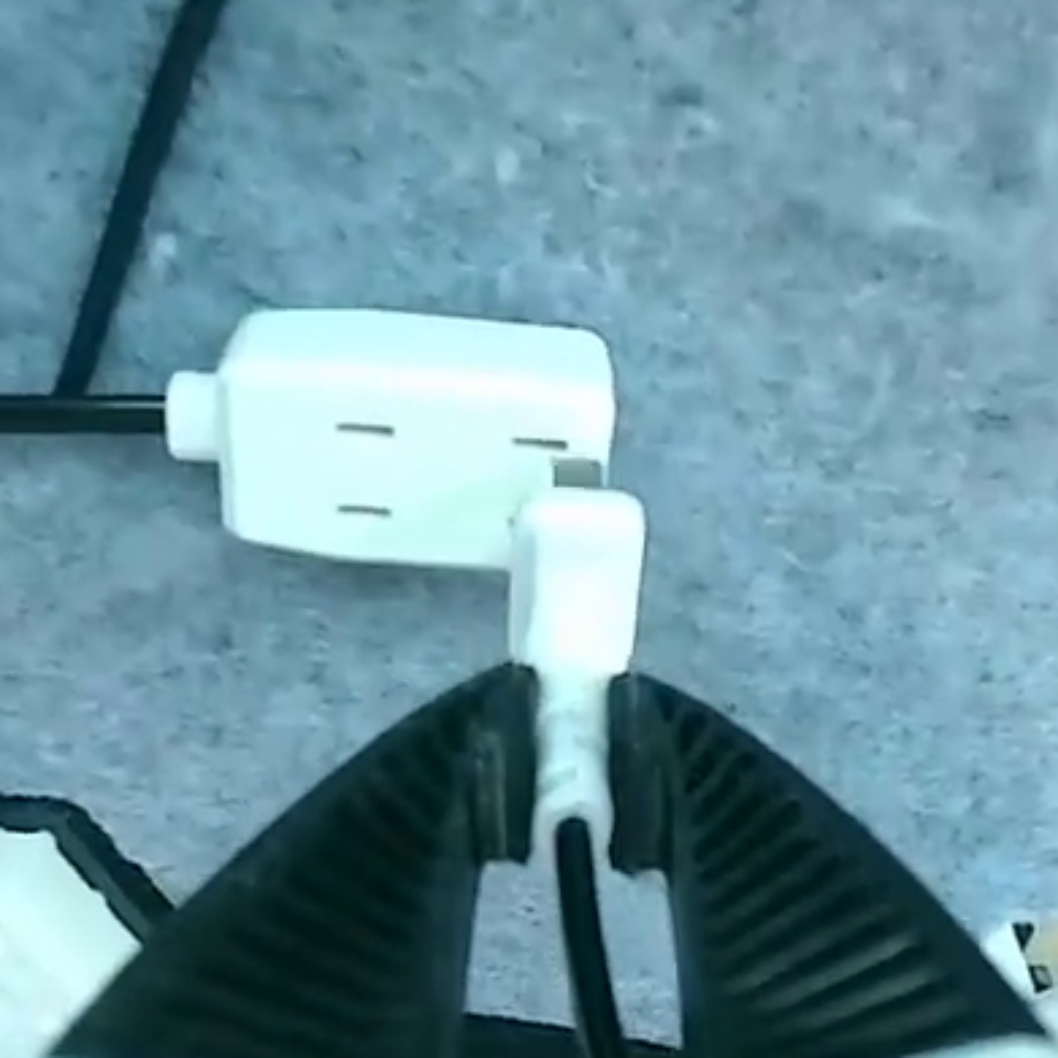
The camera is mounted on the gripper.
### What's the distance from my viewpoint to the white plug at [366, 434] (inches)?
Depth: 6.0 inches.

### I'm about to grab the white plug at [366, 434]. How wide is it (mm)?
Close to 33 millimeters.

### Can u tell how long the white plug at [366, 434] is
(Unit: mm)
57 millimeters.

